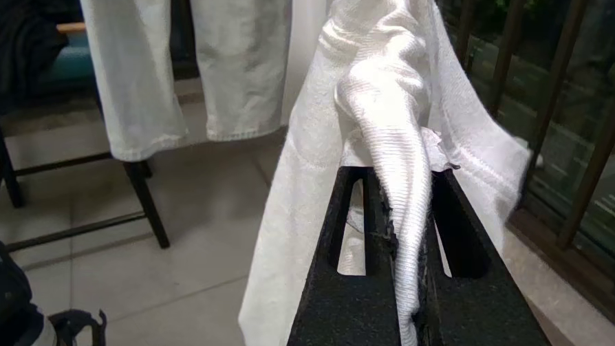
[request] Please tell me the depth of the spot at pixel (x=9, y=60) as seen from the camera. Answer in cm. Leave out the unit.
[reply] 102.6
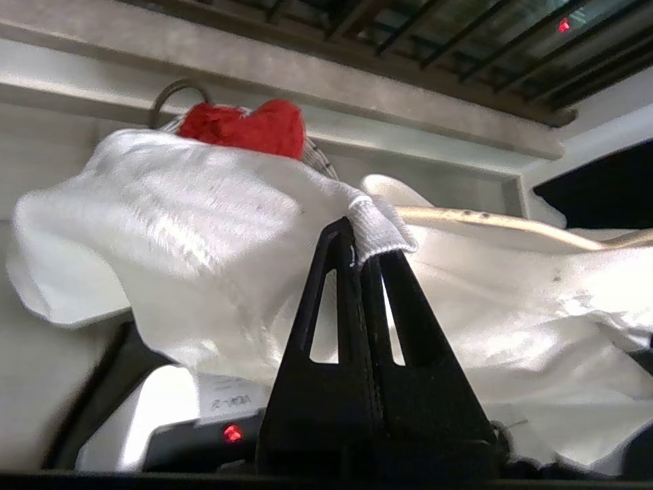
[request] Please tell me the depth of the spot at pixel (x=582, y=37) as seen from the camera. Answer in cm. Leave out the unit.
[reply] 103.5
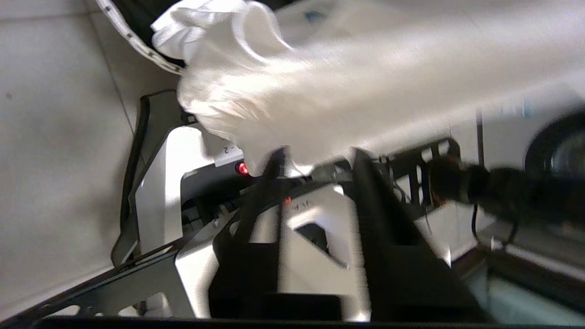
[request] Please tell me the depth of the spot at pixel (x=48, y=118) as seen from the camera. Answer in cm. Leave out the unit.
[reply] 69.2
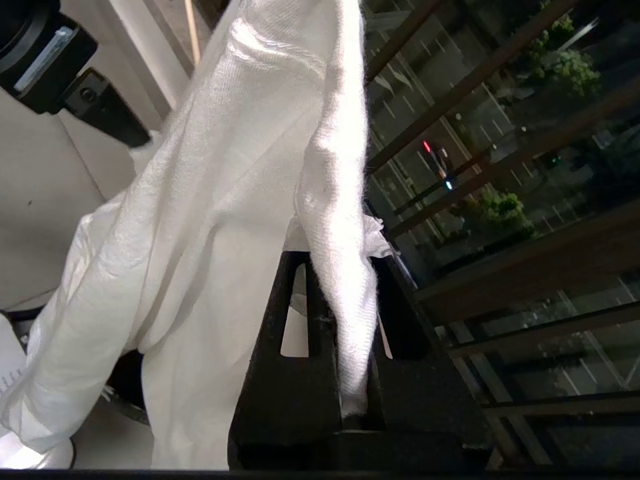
[request] Please tell me the depth of the spot at pixel (x=514, y=27) as seen from the camera. Answer in cm. Leave out the unit.
[reply] 61.6
